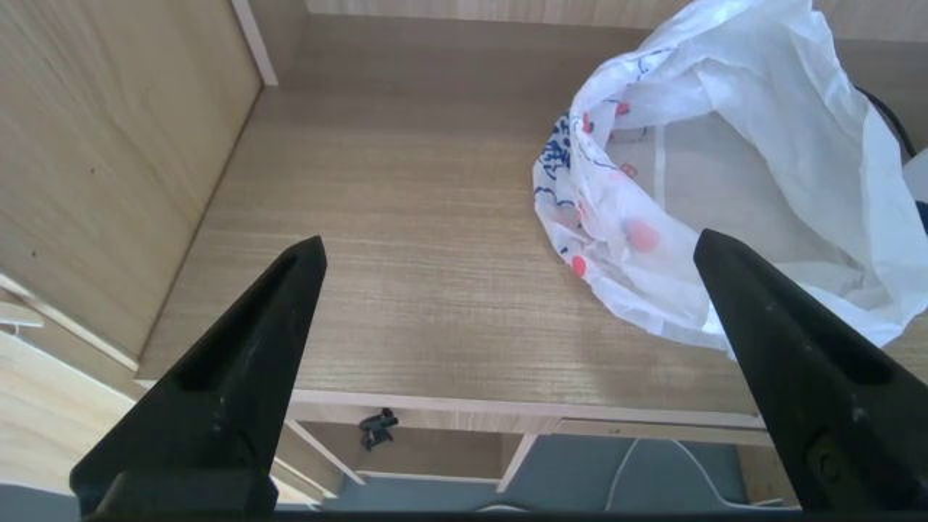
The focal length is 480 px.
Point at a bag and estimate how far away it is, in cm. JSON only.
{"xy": [725, 173], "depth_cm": 42.9}
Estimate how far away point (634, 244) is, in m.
0.319
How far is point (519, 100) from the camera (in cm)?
47.8
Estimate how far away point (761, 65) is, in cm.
40.8
